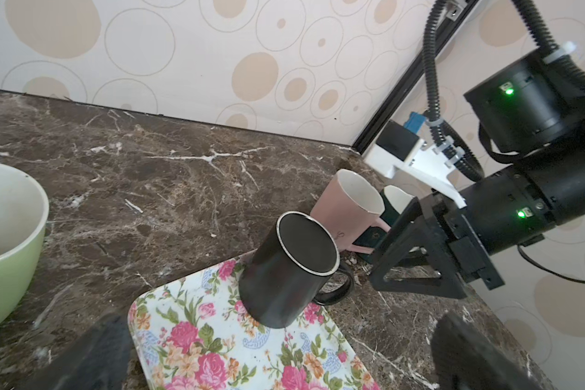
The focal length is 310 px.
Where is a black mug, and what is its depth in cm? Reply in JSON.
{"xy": [295, 262], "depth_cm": 30.2}
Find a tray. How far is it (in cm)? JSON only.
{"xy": [233, 375], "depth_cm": 29.3}
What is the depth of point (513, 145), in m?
0.25
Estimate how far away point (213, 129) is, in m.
0.60
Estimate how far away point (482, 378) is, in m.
0.07
